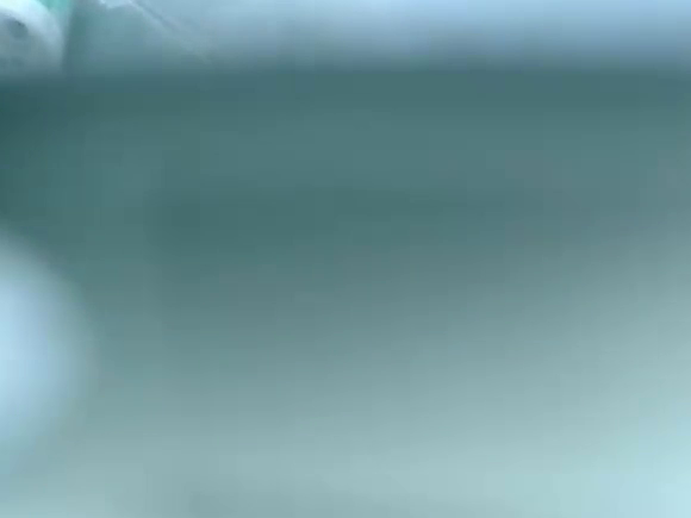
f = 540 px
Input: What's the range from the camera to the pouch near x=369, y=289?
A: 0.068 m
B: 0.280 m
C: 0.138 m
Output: C
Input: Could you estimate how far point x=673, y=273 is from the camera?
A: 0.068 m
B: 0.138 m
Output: B
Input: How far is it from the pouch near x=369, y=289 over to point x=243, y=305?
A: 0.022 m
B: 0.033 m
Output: B
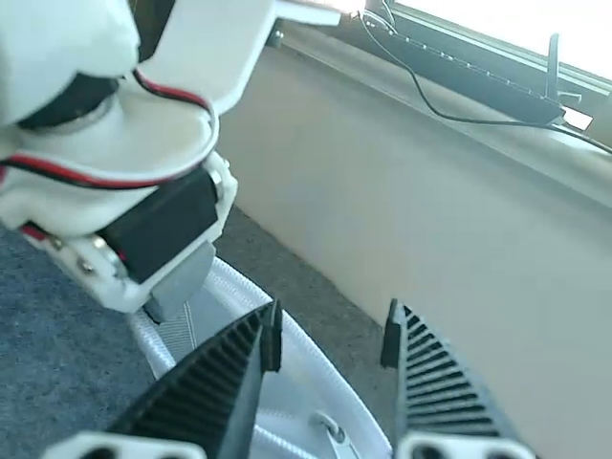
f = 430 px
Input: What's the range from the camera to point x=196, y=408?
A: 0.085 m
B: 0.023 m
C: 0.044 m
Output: A
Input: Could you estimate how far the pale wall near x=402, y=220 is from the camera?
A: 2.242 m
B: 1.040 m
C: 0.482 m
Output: C
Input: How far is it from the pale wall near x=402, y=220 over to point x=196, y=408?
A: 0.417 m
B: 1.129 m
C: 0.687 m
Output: A
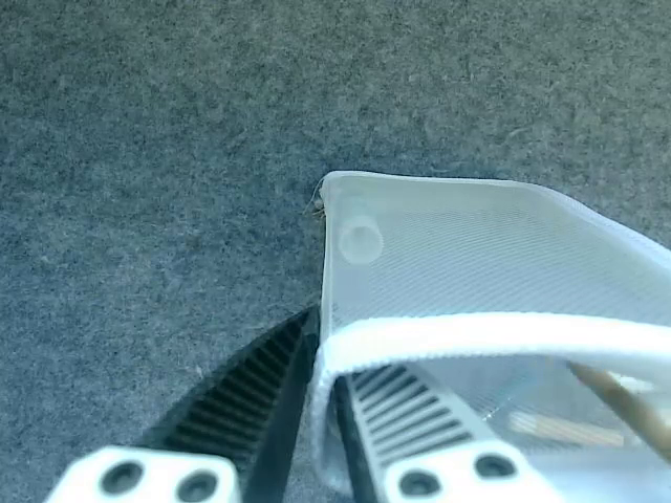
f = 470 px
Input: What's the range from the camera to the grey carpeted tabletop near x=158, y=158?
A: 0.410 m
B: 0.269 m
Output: B
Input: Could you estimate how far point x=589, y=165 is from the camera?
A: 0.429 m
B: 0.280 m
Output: B
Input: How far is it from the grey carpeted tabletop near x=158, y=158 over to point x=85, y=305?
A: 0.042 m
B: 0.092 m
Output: B
